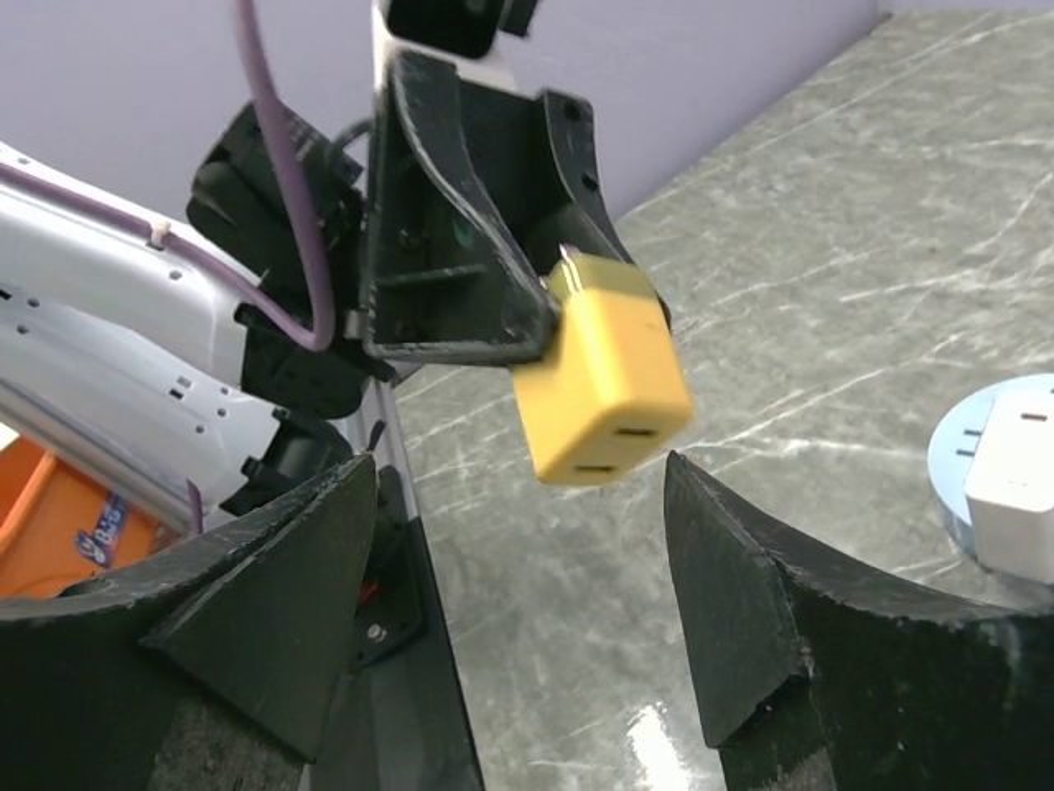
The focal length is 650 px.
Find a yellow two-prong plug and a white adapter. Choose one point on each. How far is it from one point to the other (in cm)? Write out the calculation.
Yellow two-prong plug: pixel (605, 396), depth ≈ 13.7 cm
White adapter: pixel (1012, 470), depth ≈ 24.3 cm
Gap across the image ≈ 16.7 cm
Depth gap = 24.3 - 13.7 = 10.6 cm
Distance = √(gap across the image² + depth gap²) = √(16.7² + 10.6²) = 19.8 cm
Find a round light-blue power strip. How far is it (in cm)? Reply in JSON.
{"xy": [957, 435], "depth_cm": 32.1}
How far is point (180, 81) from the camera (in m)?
0.579
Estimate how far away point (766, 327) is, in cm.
48.7
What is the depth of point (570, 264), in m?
0.156
